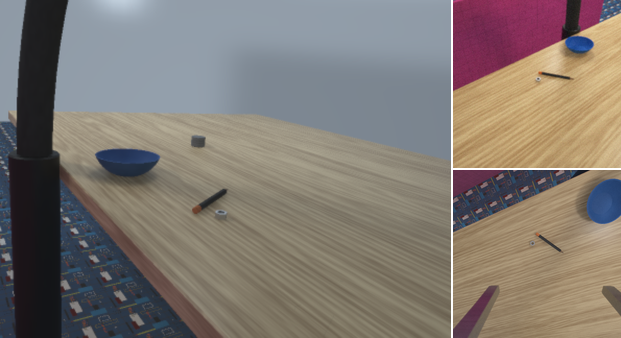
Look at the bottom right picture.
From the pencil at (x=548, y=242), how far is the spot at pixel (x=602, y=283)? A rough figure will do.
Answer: 31cm
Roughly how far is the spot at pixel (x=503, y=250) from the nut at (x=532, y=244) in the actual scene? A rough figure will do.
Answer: 12cm
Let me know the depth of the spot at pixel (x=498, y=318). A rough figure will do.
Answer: 56cm
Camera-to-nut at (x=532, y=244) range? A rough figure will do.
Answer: 38cm
